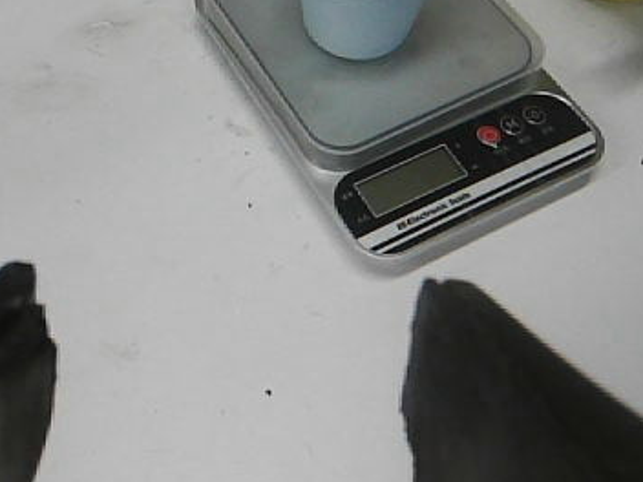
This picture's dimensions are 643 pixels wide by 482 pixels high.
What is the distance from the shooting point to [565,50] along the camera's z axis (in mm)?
521

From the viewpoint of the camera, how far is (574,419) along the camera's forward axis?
3.42 inches

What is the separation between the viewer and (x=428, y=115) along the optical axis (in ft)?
1.46

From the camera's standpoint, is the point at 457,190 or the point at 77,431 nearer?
the point at 77,431

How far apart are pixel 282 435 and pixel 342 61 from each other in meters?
0.18

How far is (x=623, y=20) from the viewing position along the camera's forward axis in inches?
21.07

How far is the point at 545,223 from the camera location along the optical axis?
0.46 m

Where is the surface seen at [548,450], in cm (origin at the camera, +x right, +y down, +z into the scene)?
(2.1, 1.9, 8.8)

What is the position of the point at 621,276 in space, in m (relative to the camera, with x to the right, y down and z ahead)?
(0.143, 0.016, 0.451)

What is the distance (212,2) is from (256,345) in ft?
0.61

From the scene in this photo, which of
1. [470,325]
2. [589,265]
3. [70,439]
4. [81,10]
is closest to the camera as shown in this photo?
[470,325]

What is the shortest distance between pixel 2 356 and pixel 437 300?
0.05 m

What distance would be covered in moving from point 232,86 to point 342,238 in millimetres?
110

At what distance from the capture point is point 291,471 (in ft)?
1.29

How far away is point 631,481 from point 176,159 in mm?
402

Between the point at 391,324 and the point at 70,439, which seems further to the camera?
the point at 391,324

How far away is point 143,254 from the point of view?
1.427 ft

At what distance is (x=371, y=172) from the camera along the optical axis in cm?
44.2

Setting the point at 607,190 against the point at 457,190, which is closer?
the point at 457,190

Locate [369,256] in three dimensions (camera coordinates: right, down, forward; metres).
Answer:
(0.022, 0.007, 0.421)

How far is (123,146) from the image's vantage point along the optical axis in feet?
1.52

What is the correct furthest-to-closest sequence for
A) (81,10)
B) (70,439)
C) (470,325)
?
(81,10) → (70,439) → (470,325)

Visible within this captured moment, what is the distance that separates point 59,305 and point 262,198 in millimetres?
112
